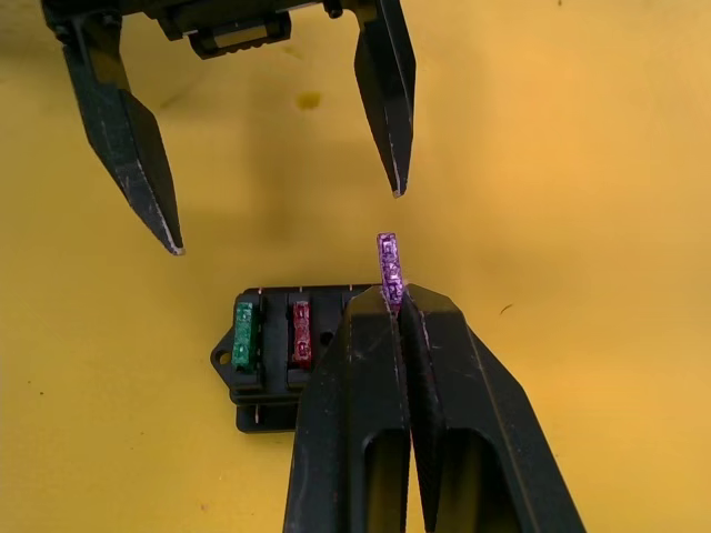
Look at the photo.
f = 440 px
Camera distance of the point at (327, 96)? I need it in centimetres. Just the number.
21.4
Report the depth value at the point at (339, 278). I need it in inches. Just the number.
7.0
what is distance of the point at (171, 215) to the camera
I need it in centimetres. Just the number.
13.5
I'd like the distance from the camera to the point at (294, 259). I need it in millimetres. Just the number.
178
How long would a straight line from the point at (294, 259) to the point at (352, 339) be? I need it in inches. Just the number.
4.3
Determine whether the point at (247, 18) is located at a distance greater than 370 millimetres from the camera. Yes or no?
no
